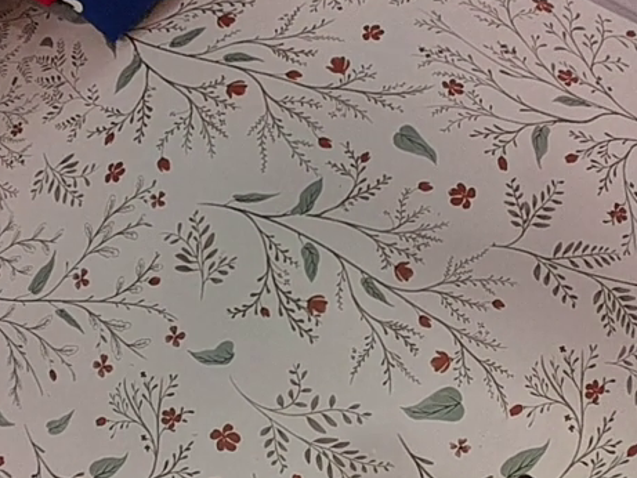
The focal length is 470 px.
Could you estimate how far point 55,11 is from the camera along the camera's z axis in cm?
38.8

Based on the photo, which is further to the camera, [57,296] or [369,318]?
[57,296]

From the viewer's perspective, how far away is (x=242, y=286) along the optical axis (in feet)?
0.905

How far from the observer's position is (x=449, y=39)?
31.7 cm

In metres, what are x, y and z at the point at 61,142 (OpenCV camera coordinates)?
(-0.202, -0.079, 0.330)

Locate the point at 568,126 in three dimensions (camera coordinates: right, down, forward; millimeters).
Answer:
(170, -79, 286)

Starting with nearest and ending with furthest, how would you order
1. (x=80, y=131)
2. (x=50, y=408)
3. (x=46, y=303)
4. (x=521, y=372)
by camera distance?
(x=521, y=372) → (x=50, y=408) → (x=46, y=303) → (x=80, y=131)

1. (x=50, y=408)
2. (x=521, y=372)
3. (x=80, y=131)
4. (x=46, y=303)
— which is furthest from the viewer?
(x=80, y=131)

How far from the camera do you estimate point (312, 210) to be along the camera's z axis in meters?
0.286

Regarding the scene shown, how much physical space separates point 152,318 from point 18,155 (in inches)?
7.79

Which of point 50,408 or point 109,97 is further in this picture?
point 109,97

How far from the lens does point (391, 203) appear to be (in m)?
0.282

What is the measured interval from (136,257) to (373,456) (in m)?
0.191

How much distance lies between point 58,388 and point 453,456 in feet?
0.823

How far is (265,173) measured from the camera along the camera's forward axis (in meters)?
0.298

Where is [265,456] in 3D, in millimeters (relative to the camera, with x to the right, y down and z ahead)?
(-29, 122, 243)

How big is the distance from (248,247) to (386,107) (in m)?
0.129

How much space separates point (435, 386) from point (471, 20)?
0.865 ft

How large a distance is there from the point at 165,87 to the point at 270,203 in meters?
0.133

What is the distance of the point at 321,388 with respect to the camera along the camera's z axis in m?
0.252

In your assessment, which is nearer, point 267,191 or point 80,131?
point 267,191

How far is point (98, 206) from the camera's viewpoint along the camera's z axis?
30.6 cm

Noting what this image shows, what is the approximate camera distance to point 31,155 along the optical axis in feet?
1.086
